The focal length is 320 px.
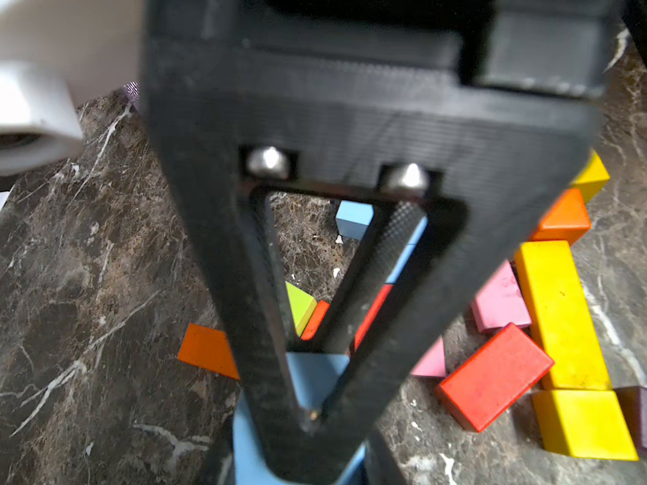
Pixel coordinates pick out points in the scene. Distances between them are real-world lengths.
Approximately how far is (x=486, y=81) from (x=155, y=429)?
0.294m

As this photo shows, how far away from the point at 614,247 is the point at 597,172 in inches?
2.03

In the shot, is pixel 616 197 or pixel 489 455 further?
pixel 616 197

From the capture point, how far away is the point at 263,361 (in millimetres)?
60

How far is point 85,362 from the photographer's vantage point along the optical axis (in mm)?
272

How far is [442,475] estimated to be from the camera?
205 mm

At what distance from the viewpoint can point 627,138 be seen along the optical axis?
0.283m

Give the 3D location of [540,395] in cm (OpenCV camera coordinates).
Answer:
(12.7, 8.5, 20.4)

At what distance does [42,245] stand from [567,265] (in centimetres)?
50.2

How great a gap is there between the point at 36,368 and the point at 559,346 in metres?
0.425

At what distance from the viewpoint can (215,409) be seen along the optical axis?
0.786ft

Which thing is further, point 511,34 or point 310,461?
point 310,461

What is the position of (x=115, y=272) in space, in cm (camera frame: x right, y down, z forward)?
(-21.5, 2.9, 30.9)

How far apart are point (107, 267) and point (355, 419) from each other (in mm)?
341

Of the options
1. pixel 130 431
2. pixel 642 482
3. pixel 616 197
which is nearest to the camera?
pixel 642 482

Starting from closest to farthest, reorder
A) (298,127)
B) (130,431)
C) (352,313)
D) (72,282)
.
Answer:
1. (298,127)
2. (352,313)
3. (130,431)
4. (72,282)

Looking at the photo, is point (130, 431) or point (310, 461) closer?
point (310, 461)

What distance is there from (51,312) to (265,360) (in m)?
0.364

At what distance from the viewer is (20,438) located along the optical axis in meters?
0.251

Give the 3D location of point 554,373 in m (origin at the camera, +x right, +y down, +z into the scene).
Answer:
(0.137, 0.074, 0.207)

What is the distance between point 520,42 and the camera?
0.152 ft

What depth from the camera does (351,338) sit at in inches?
4.02

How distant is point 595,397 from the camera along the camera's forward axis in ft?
0.615
